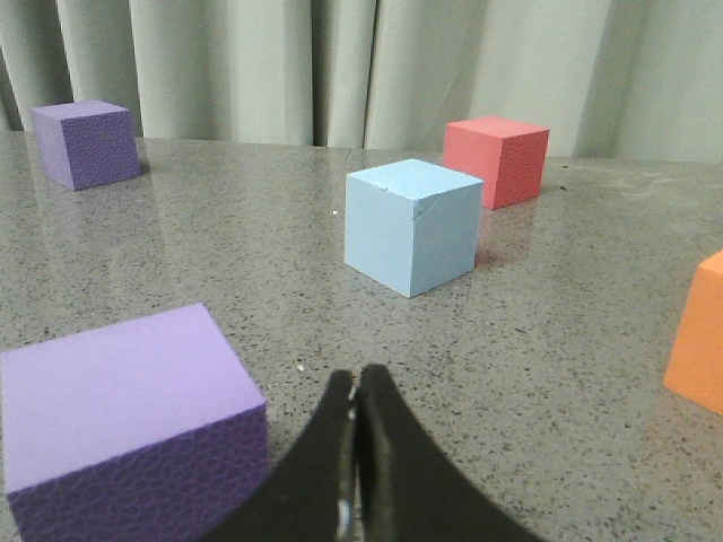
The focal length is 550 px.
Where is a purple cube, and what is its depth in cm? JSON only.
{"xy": [86, 143], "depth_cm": 46.5}
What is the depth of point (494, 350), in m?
0.278
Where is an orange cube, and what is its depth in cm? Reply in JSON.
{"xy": [694, 375], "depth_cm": 24.4}
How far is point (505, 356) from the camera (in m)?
0.274
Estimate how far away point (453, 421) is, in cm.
23.2
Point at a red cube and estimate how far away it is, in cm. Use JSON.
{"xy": [498, 149], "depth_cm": 43.7}
